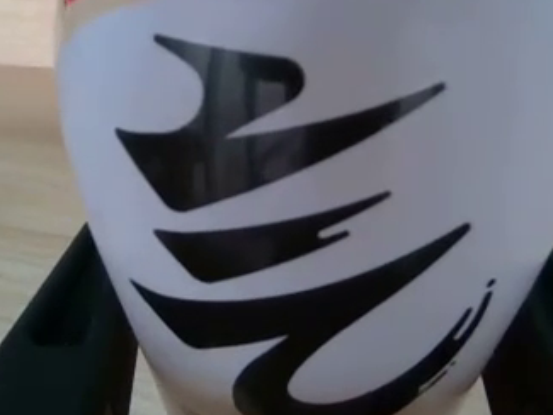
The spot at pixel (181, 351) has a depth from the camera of 3.1 inches.
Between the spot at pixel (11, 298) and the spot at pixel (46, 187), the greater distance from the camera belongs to the spot at pixel (46, 187).
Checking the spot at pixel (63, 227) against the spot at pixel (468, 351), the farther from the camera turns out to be the spot at pixel (63, 227).
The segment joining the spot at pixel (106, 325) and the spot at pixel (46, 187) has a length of 10.4 inches.
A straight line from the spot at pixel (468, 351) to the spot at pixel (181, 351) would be 1.6 inches long.
